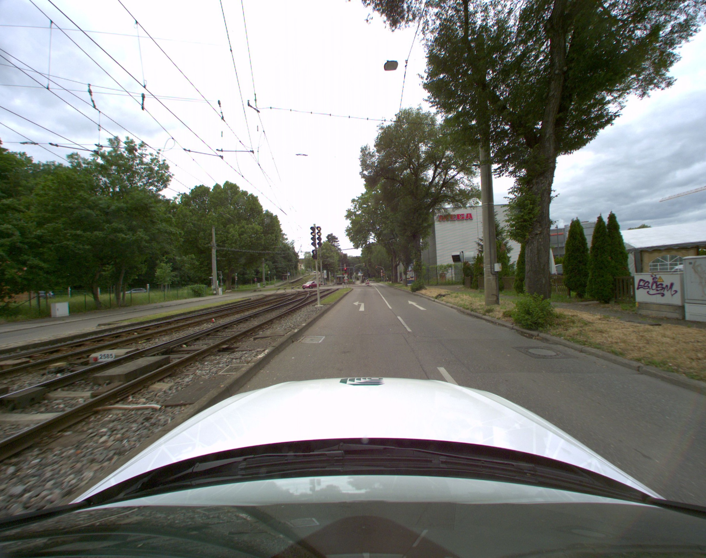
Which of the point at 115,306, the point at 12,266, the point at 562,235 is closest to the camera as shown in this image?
the point at 12,266

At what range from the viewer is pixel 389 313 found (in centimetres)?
1159

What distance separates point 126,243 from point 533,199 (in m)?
25.1

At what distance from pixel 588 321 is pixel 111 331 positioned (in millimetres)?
14859

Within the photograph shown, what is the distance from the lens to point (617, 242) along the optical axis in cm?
967

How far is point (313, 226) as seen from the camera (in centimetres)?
1479

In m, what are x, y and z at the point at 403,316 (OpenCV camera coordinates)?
(1.77, 1.50, 10.21)

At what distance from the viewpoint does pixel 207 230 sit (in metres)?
51.3

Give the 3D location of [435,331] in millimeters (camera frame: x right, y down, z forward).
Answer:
(2158, 1489, 7392)

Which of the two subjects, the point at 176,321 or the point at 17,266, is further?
the point at 17,266

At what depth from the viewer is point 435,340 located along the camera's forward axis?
21.0 feet

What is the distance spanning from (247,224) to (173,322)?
46.8 m

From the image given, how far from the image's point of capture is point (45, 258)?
18020mm

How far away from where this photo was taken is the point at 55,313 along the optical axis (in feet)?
58.3

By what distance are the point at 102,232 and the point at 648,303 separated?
29.7 m

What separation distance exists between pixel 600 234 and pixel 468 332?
740 centimetres

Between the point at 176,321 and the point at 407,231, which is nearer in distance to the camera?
the point at 176,321

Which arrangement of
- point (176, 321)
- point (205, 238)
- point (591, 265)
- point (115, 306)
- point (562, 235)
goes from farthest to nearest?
point (562, 235) → point (205, 238) → point (115, 306) → point (176, 321) → point (591, 265)

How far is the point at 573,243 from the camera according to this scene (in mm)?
11478

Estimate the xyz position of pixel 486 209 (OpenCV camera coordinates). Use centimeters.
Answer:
(541, -284, 1115)

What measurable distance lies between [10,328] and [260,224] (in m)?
43.2

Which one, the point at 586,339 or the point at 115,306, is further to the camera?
the point at 115,306

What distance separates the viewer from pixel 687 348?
166 inches
